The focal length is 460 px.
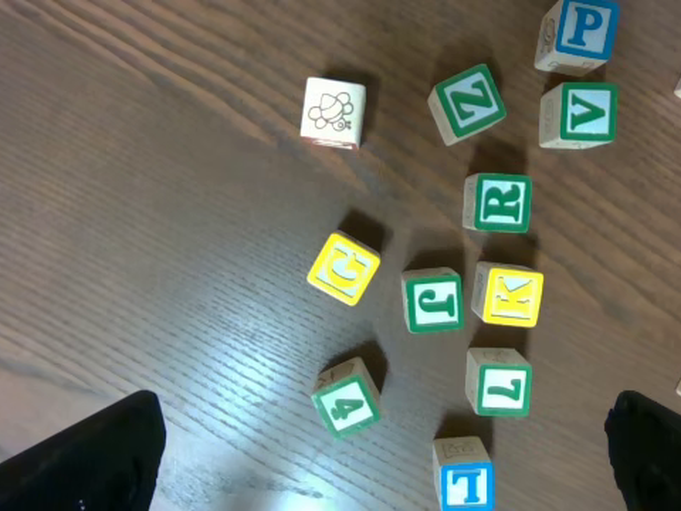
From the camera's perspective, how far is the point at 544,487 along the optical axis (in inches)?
11.09

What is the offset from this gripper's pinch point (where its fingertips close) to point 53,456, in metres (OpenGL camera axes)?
(-0.049, 0.005, 0.025)

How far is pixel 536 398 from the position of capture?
27.6cm

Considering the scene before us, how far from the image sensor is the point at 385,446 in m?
0.285

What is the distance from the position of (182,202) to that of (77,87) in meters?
0.087

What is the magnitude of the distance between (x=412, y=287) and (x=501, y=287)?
0.158 ft

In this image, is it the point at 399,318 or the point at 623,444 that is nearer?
the point at 623,444

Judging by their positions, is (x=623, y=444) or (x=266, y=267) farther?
(x=266, y=267)

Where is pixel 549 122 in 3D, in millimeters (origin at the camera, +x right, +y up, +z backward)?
(116, 73, -244)

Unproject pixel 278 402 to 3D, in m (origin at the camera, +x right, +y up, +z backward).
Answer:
(-0.037, -0.090, -0.287)

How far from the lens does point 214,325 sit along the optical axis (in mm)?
284

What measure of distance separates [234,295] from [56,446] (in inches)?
8.27

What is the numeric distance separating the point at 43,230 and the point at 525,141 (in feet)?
0.946

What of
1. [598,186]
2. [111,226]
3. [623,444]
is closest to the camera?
[623,444]

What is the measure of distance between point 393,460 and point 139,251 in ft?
0.656

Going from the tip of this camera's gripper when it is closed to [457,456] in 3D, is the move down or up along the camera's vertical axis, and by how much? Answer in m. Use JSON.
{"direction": "down", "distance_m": 0.083}

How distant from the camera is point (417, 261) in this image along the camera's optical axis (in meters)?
0.273

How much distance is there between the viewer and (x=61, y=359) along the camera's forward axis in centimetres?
29.2

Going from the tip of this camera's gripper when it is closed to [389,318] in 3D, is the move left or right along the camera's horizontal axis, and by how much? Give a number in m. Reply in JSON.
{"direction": "right", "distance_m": 0.022}

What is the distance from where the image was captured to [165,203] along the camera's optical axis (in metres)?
0.279

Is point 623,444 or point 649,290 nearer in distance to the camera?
point 623,444

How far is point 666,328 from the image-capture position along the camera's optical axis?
267 mm

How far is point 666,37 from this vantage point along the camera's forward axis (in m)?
0.251

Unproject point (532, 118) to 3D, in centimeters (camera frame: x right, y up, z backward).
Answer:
(11.3, 8.0, -26.0)

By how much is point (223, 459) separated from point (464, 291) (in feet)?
0.596

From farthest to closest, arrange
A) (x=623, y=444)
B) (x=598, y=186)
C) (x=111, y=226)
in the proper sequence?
(x=111, y=226) > (x=598, y=186) > (x=623, y=444)

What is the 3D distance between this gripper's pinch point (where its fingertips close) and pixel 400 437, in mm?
208
